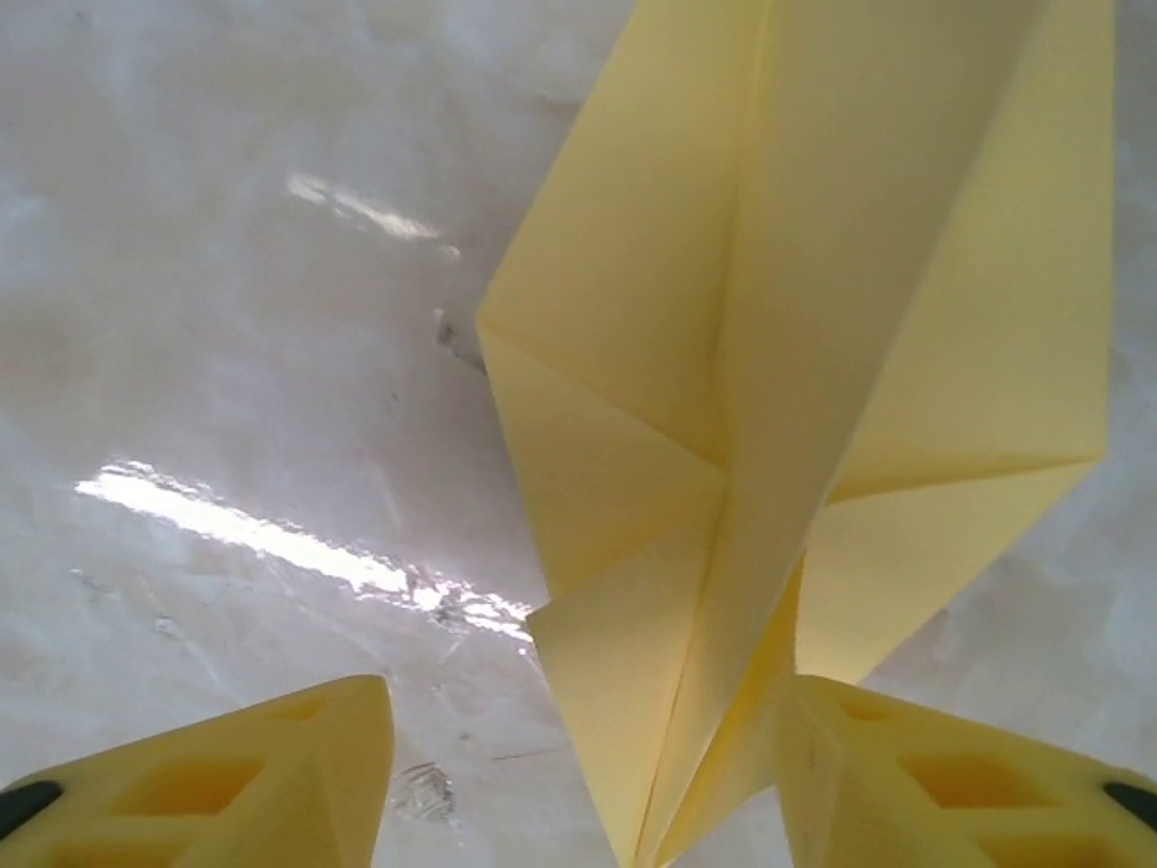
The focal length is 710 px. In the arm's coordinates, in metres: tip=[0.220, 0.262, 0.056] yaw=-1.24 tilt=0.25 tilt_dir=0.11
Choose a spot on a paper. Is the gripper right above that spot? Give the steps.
Paper: at (696, 353)
Where the gripper would land: (572, 608)
Gap right in the picture ≈ 0.023 m
Gap up in the picture ≈ 0.043 m
Picture right, in the arm's axes = (cos(yaw), sin(yaw)) = (cos(-1.24), sin(-1.24)) = (0.325, -0.946)
Picture up, in the arm's axes = (-sin(yaw), cos(yaw)) = (0.946, 0.325)
Move = gap right · picture right + gap up · picture up = 0.023 · (0.325, -0.946) + 0.043 · (0.946, 0.325) = (0.048, -0.008) m
New position = tip + move = (0.220, 0.262) + (0.048, -0.008) = (0.268, 0.254) m
Distance to move = √(0.048² + (-0.008)²) = 0.049 m
Lined up (within 0.02 m)? 0.049 ≥ 0.02, so no
